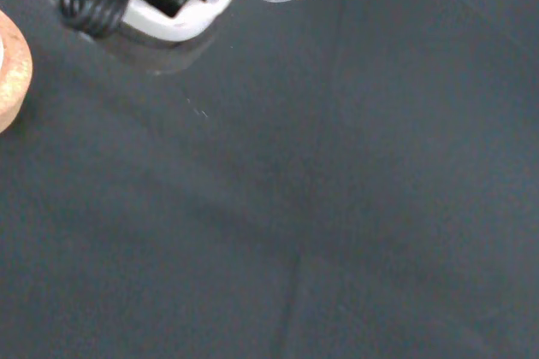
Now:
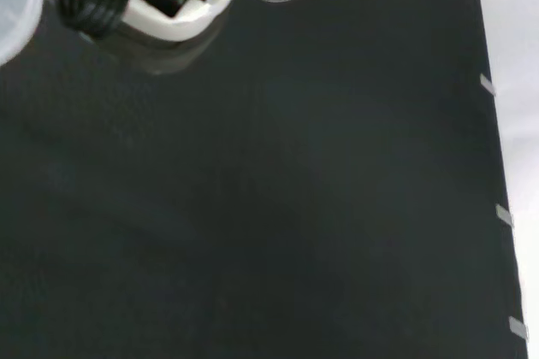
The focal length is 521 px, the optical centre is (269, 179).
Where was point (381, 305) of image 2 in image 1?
[483, 307]
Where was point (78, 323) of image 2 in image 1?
[151, 298]
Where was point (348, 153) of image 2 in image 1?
[439, 139]
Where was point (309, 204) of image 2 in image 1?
[397, 191]
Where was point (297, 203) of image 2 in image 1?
[383, 189]
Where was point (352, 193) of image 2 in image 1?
[444, 182]
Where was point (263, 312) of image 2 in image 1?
[349, 303]
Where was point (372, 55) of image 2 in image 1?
[461, 39]
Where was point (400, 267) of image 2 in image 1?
[504, 266]
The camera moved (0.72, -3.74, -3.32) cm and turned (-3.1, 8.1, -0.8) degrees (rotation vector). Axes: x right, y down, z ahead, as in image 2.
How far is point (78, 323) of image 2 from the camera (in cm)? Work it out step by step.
Match in image 1: (151, 298)
Lens distortion: small
Corrected for the turn = (151, 298) rotated by (3.1, -8.1, 0.8) degrees = (71, 271)
Disparity in y = 271 - 323 = -52 px
Pixels from centre = 271 - 179 = 92 px
Depth = (focal length · move down - pixels from centre · move ahead) / disparity = (521 · (-3.74) - 92 · (-3.32)) / (-52) = (-1948.54 - (-305.44)) / (-52) = -1643.1 / (-52) = 31.6 cm
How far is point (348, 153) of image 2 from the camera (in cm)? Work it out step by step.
Match in image 1: (439, 139)
Lens distortion: small
Corrected for the turn = (439, 139) rotated by (3.1, -8.1, 0.8) degrees = (362, 114)
Disparity in y = 114 - 153 = -39 px
Pixels from centre = 114 - 179 = -65 px
Depth = (focal length · move down - pixels from centre · move ahead) / disparity = (521 · (-3.74) - (-65) · (-3.32)) / (-39) = (-1948.54 - 215.8) / (-39) = -2164.34 / (-39) = 55.5 cm
